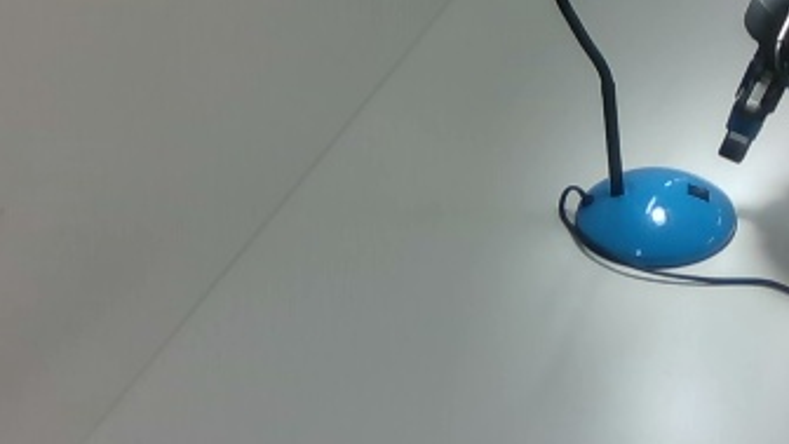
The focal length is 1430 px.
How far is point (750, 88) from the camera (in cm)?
113.8
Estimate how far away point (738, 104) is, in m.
1.115
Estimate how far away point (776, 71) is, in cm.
111.3
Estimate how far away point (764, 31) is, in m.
1.100
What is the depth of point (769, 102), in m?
1.161
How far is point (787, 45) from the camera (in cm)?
109.6
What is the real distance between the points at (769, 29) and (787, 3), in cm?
2.7
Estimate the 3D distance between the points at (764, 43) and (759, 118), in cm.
5.8
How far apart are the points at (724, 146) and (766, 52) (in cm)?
12.1
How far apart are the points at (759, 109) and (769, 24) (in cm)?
6.5
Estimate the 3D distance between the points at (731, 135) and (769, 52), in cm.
10.3
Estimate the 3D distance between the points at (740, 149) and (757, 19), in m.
0.130
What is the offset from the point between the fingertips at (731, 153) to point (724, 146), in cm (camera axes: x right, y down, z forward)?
-0.8, -0.5, -1.0
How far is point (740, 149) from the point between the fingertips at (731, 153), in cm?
2.4
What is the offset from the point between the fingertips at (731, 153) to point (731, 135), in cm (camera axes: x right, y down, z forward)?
-0.5, -1.4, -2.8
